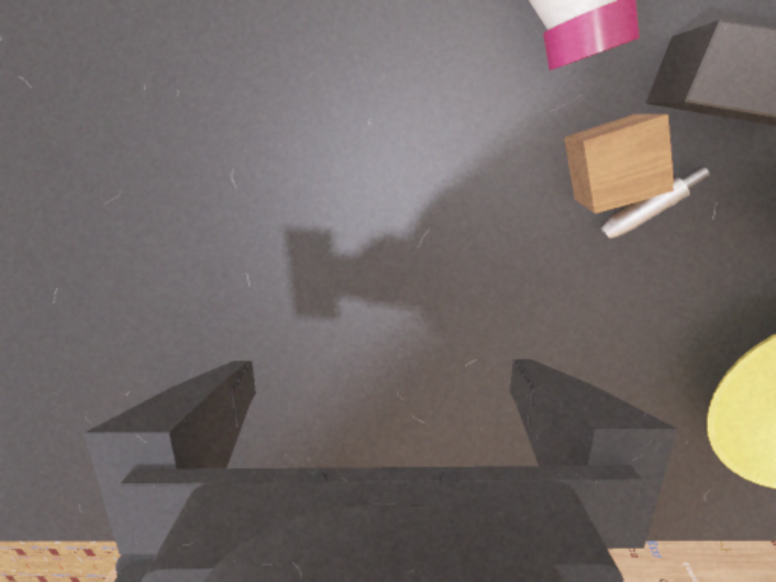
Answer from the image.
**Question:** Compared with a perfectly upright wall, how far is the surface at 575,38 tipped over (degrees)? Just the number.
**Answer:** 56

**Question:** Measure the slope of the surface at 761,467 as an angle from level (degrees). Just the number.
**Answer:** 51

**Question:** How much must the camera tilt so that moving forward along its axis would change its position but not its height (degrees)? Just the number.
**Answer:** 65

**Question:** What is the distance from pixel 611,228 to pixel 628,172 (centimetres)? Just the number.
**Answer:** 3.4

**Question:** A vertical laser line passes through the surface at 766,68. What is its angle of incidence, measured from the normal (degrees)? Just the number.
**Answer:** 0

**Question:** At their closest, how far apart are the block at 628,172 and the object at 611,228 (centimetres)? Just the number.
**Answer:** 0.4

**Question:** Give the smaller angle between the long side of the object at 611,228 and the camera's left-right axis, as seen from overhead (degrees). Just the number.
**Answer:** 39

